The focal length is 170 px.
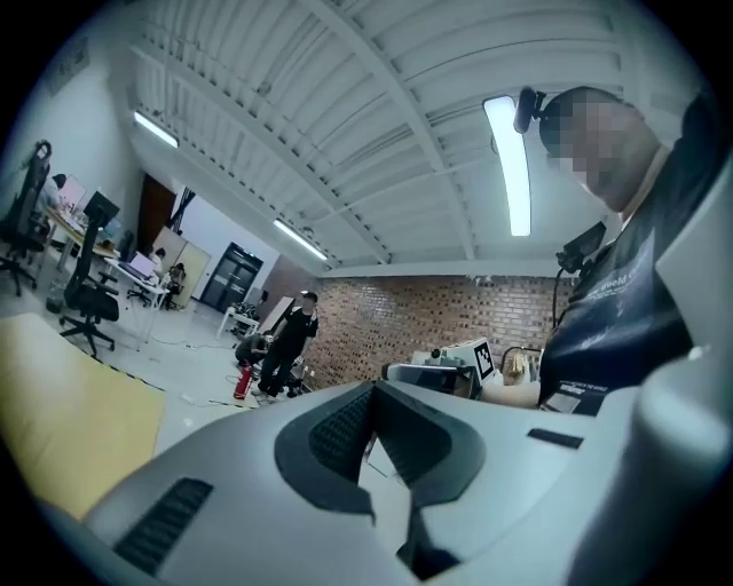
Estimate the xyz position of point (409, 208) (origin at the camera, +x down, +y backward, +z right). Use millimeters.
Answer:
(-1085, -2047, 509)

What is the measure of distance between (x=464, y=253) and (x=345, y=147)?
204.1 centimetres

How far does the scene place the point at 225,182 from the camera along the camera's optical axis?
7.297 feet

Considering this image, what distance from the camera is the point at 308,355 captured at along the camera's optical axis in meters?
3.25

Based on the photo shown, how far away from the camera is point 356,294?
127.84 inches

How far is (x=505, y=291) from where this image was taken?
1.71 meters

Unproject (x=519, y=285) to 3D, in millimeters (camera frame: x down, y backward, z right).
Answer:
(-95, -1625, 1720)

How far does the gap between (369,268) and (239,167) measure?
294.3 cm

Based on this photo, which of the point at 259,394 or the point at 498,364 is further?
the point at 259,394

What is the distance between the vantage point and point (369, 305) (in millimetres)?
2928

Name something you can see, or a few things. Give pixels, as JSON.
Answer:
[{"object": "board", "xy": [69, 424]}]

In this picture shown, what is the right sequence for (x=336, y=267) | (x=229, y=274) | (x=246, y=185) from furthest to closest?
(x=229, y=274) > (x=336, y=267) > (x=246, y=185)

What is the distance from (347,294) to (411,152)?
2598 millimetres

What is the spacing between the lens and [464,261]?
2199 millimetres

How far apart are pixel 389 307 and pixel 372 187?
170.0cm

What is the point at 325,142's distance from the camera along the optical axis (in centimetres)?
149.5

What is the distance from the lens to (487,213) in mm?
1641

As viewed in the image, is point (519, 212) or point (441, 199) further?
point (441, 199)
